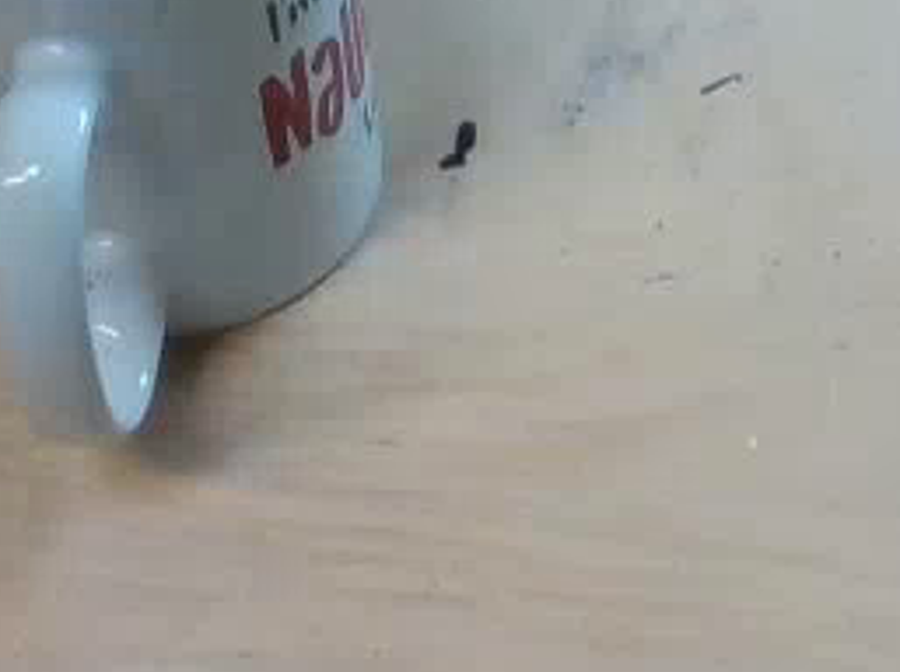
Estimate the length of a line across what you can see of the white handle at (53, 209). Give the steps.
Real size ≈ 6.4 cm
Edges: (17, 61), (108, 432)
Size in pixels = sqrt((108 - 17)^2 + (432 - 61)^2) = 382 px
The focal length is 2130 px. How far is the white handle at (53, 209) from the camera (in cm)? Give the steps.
Distance from the camera = focal length * real size / size in pixels = 2130 * 6.4 / 382 = 35.7 cm
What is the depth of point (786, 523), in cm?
37.9
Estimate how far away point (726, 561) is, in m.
0.376
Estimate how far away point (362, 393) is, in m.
0.402
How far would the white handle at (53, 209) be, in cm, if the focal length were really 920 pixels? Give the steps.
Distance from the camera = focal length * real size / size in pixels = 920 * 6.4 / 382 = 15.4 cm
